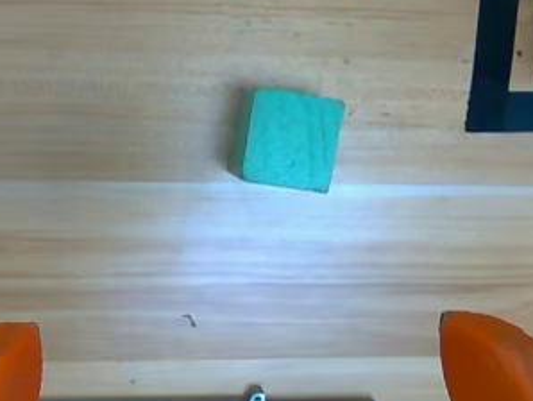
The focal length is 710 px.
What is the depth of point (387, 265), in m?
0.366
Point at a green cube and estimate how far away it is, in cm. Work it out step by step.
Pixel: (290, 129)
Edge pixels: (280, 184), (295, 94)
Apparent size = √((295 - 280)² + (184 - 94)²) = 91 px
Actual size ≈ 3.9 cm
Distance from the camera = focal length · actual size / apparent size = 710 · 3.9 / 91 = 30.4 cm
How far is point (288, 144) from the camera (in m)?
0.306
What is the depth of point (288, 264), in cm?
36.1
